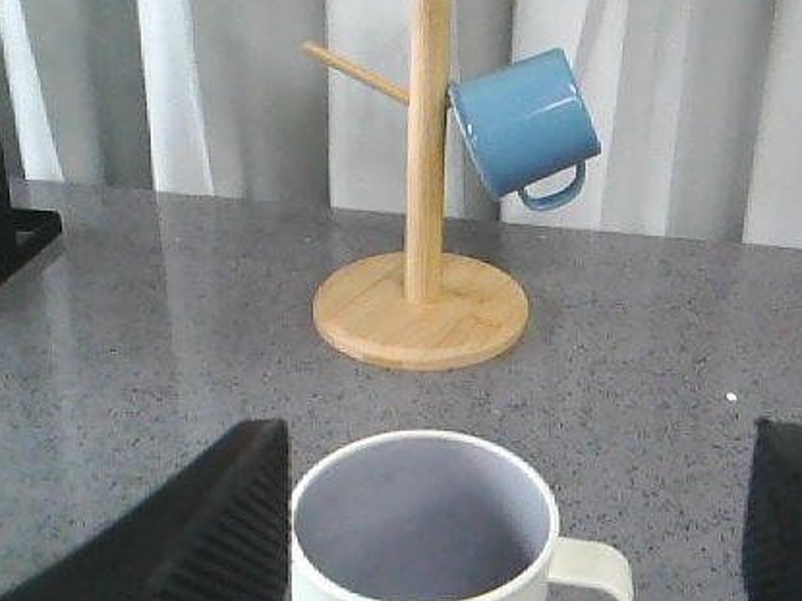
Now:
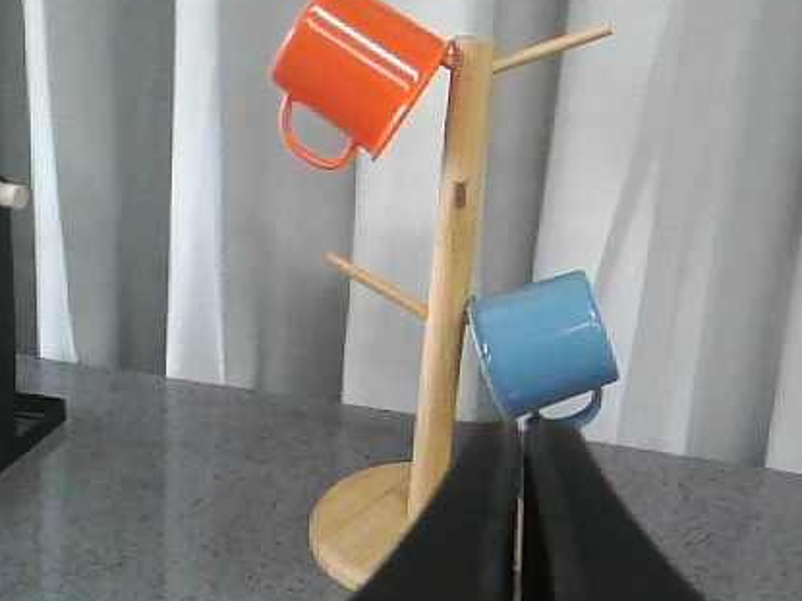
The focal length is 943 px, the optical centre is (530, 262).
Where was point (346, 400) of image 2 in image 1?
[335, 205]
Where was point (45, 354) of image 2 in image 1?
[31, 176]
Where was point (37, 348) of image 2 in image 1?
[23, 170]
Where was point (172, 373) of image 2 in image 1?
[161, 187]
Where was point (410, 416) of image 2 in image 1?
[399, 213]
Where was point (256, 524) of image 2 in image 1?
[261, 312]
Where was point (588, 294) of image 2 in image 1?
[567, 71]
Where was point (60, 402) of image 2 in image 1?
[55, 215]
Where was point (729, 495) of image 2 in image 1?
[709, 268]
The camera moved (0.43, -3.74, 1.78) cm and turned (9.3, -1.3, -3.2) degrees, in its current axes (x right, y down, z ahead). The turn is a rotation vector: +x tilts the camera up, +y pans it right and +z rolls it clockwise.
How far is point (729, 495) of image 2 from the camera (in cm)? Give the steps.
In image 1: (709, 268)
Lens distortion: small
Corrected for the turn = (709, 268) rotated by (-9.3, 1.3, 3.2) degrees = (729, 434)
Parallax in y = 434 - 495 = -61 px
Pixels from centre = 434 - 262 = 172 px
Depth = (focal length * move down - pixels from centre * move ahead) / parallax = (943 * (-3.74) - 172 * 1.78) / (-61) = (-3526.82 - 306.16) / (-61) = -3832.98 / (-61) = 62.8 cm
